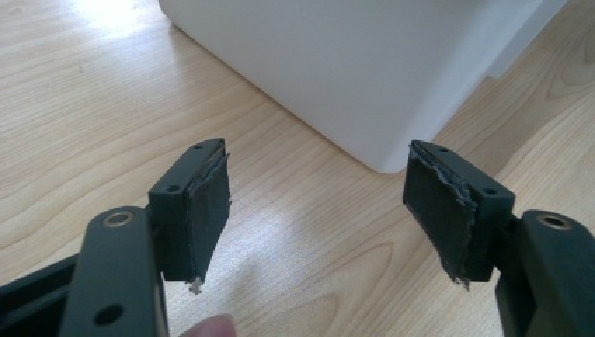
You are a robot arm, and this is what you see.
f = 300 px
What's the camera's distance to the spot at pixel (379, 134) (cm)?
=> About 14.8 centimetres.
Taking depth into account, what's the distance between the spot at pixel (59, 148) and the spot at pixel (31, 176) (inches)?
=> About 0.8 inches.
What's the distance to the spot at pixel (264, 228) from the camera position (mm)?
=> About 151 millimetres.
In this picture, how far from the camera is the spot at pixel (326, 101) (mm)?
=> About 159 millimetres.
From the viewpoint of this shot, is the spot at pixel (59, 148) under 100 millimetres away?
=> No.
